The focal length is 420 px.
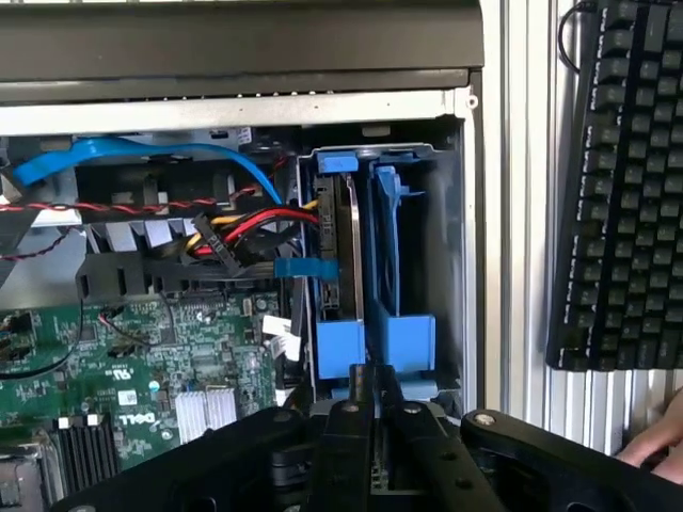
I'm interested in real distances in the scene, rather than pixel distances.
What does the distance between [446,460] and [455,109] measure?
132 millimetres

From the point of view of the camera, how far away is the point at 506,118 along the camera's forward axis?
0.346 m

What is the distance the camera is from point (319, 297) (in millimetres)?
193

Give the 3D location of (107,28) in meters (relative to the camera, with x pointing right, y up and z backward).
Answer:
(-0.085, 0.084, -0.150)

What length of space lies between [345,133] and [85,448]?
0.316 m

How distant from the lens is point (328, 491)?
0.072m

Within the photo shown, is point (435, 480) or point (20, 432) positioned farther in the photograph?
point (20, 432)

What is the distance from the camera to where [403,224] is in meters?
0.234

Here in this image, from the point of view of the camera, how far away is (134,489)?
0.076 m

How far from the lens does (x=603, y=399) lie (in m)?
0.387

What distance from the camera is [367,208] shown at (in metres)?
0.222

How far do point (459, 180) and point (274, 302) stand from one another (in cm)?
18.8

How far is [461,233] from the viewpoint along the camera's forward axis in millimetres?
183

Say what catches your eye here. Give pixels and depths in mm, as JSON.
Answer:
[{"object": "disk", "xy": [348, 240], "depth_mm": 188}, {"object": "keyboard", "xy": [624, 181], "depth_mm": 323}]

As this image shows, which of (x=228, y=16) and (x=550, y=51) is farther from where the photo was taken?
(x=550, y=51)

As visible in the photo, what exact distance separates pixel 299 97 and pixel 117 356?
254mm

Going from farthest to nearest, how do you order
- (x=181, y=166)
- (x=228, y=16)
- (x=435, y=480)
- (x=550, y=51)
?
(x=550, y=51) > (x=181, y=166) > (x=228, y=16) > (x=435, y=480)

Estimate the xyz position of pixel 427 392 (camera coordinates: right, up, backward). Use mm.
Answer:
(40, -60, -193)
